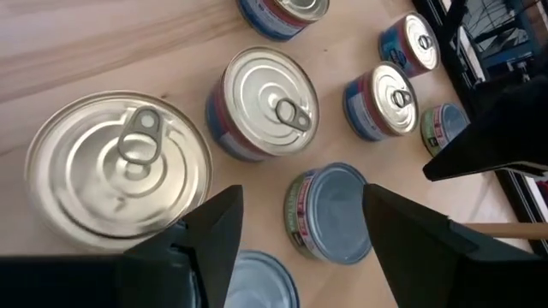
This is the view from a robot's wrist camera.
distance camera to pixel [391, 152]: 358mm
measured depth of the gold pull-tab can at pixel [119, 169]: 145mm
the silver-lidded can at pixel [257, 94] depth from viewpoint: 206mm
the gold pull-tab can at pixel [119, 169] to pixel [544, 93] dist: 246mm
pixel [47, 85] distance to camera: 167mm
pixel [544, 93] distance to camera: 163mm
